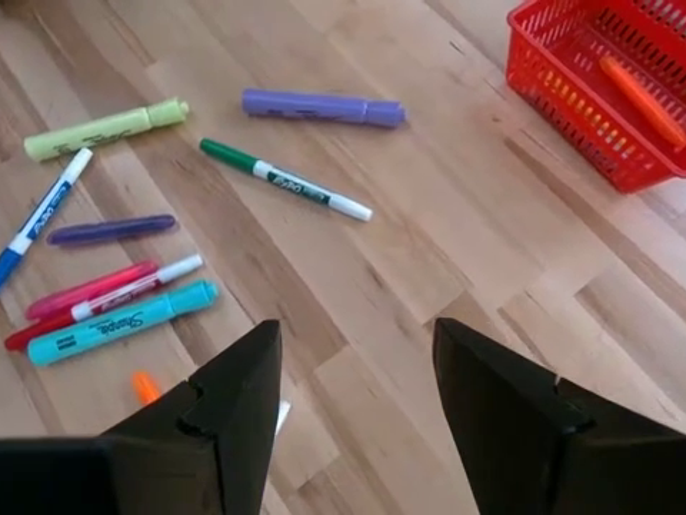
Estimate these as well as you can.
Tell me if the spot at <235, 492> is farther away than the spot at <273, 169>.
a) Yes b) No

b

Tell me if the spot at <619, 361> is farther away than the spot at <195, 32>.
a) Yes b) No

b

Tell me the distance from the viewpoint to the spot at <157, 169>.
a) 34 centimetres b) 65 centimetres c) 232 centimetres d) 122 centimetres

a

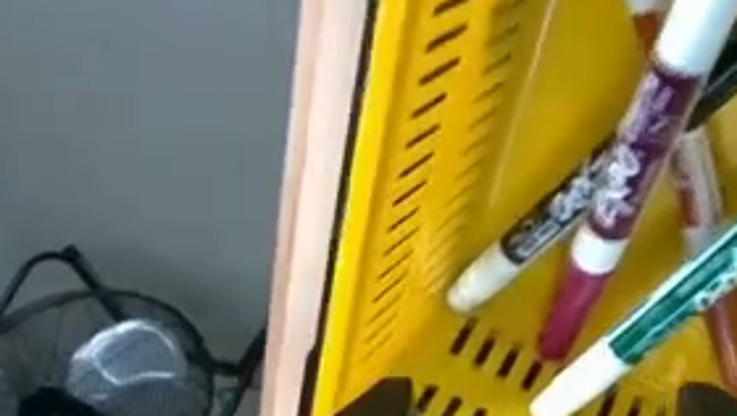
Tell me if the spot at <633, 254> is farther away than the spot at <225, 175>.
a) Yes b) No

b

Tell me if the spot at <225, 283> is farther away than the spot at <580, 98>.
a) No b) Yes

b

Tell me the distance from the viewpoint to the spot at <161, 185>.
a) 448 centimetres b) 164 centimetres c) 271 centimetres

b

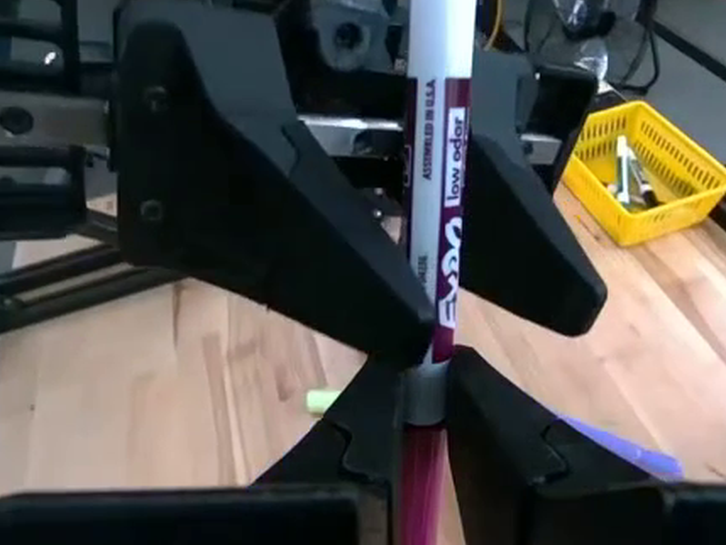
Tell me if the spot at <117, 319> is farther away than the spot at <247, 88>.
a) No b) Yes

b

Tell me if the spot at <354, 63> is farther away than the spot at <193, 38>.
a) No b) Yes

b

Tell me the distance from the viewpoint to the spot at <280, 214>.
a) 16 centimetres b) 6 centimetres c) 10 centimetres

c

